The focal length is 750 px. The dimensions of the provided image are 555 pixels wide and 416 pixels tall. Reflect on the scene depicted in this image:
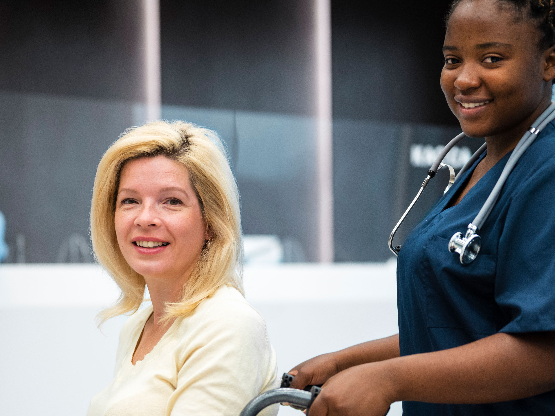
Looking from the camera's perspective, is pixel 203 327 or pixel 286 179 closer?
pixel 203 327

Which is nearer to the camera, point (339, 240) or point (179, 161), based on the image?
point (179, 161)

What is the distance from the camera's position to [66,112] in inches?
150

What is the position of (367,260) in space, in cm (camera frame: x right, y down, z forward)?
(54, 32, 450)

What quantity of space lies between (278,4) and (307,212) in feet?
4.04

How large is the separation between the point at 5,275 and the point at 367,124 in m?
2.73

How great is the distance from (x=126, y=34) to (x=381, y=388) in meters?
3.51

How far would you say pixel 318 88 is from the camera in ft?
14.8

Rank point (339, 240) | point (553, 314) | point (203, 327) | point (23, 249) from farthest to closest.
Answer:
1. point (339, 240)
2. point (23, 249)
3. point (203, 327)
4. point (553, 314)

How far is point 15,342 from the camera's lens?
91.9 inches

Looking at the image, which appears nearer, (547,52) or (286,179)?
(547,52)

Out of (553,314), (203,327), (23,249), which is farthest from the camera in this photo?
(23,249)

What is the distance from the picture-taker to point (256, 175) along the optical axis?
428 centimetres

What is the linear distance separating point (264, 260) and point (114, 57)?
1350 mm

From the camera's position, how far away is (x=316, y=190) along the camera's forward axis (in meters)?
4.45

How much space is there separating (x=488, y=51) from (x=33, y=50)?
3.24m

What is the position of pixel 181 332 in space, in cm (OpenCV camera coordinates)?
(-14, 18, 106)

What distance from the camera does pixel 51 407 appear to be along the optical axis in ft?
7.63

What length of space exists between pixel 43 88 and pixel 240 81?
1.11 m

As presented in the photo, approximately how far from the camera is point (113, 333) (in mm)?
2407

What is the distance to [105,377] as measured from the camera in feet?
7.85

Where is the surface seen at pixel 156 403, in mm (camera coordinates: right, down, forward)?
(-165, 266, 1009)

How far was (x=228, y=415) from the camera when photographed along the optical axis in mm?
962
